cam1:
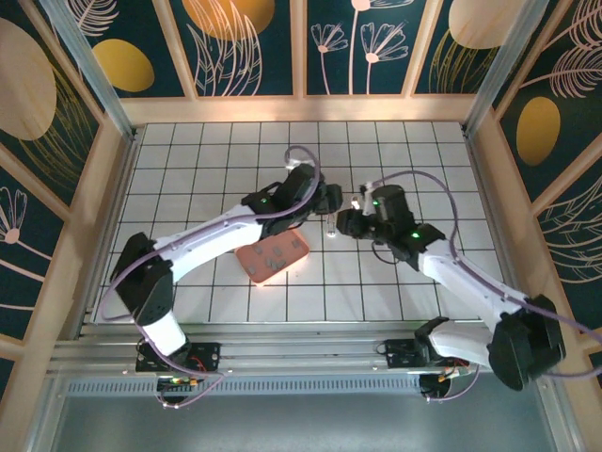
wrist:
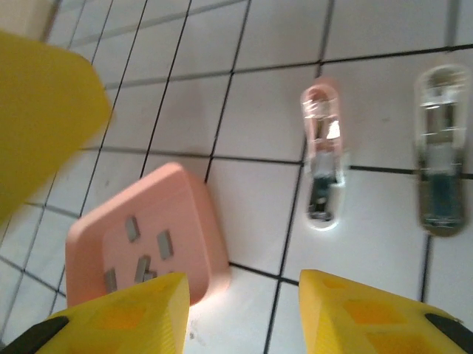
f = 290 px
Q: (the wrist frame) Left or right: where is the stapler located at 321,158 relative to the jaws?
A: Easy: right.
